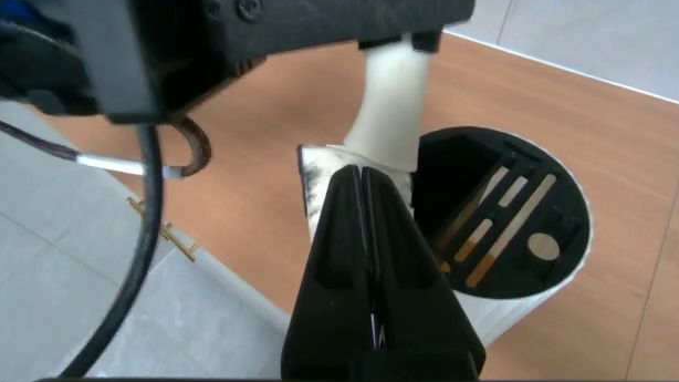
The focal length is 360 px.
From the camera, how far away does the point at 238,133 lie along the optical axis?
628mm

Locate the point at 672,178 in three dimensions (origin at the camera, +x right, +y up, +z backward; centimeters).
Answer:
(46.2, 1.7, -50.6)

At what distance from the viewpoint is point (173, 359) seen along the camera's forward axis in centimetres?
122.8

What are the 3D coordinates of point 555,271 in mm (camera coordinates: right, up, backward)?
(138, -52, -233)

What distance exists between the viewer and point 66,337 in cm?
108.7

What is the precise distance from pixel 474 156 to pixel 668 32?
1.449 feet

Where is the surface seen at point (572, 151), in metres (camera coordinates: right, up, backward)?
(0.350, 0.060, -0.548)

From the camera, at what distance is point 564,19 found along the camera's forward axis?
0.565 m

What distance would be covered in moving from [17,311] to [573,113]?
1476mm

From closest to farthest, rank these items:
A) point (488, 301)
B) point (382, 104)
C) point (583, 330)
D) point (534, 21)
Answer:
point (382, 104) < point (488, 301) < point (583, 330) < point (534, 21)

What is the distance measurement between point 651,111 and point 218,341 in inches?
50.82

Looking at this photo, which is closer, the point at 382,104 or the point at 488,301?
the point at 382,104

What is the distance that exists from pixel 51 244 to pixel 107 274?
0.173 metres

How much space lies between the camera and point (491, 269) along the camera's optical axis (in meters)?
0.235

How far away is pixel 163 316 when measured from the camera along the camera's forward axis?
51.78 inches

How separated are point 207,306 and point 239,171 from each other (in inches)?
36.17

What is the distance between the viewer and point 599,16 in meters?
0.534

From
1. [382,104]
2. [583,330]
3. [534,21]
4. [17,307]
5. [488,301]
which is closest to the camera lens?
[382,104]

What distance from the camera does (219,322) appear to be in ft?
4.155

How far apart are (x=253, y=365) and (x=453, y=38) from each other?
3.622ft

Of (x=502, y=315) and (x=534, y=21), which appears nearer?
(x=502, y=315)

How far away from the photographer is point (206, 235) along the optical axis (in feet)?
1.648

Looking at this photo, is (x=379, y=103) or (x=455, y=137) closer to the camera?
(x=379, y=103)
